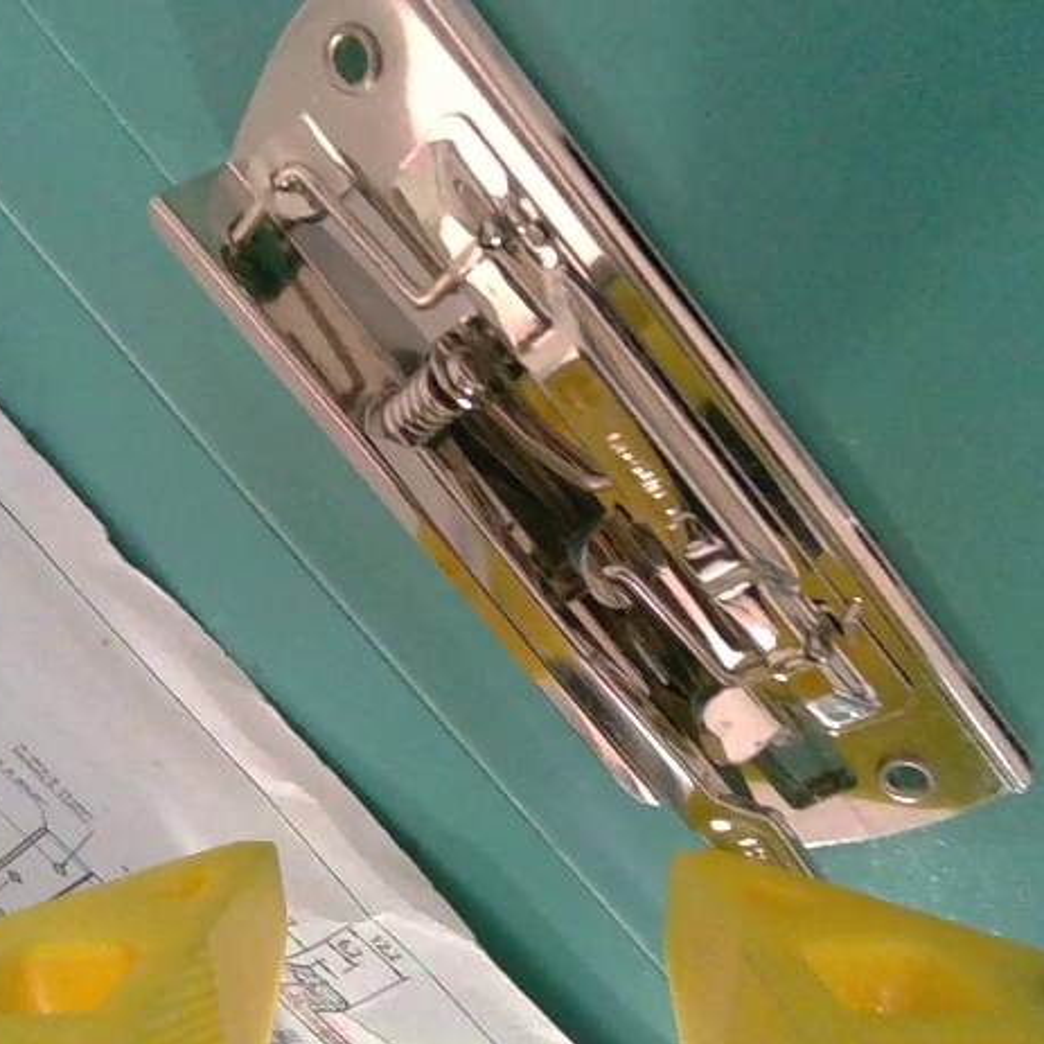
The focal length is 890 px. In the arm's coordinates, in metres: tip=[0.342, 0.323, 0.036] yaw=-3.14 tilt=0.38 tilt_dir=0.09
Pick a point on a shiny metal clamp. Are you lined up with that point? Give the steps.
Shiny metal clamp: at (585, 452)
Spot straight below the gripper: (536, 774)
Offset right in the image ~ 0.005 m
Offset up in the image ~ 0.045 m
Image right, in the arm's axes = (cos(yaw), sin(yaw)) = (cos(-3.14), sin(-3.14)) = (-1.000, -0.002)
Image up, in the arm's axes = (-sin(yaw), cos(yaw)) = (0.002, -1.000)
Move = offset right * image right + offset up * image up = 0.005 * (-1.000, -0.002) + 0.045 * (0.002, -1.000) = (-0.005, -0.045) m
Target = tip + move = (0.342, 0.323) + (-0.005, -0.045) = (0.337, 0.278) m
Distance to move = sqrt((-0.005)**2 + (-0.045)**2) = 0.045 m
Lined up (within 0.02 m)? 0.045 >= 0.02, so no
